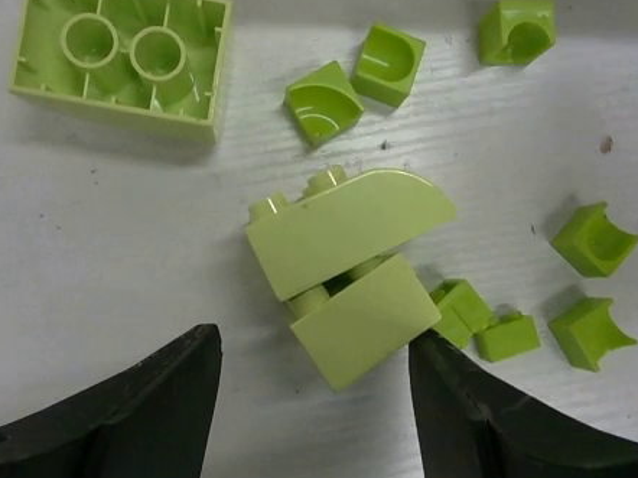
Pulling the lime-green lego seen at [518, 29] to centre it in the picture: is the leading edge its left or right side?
left
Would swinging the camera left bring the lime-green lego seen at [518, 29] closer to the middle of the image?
no
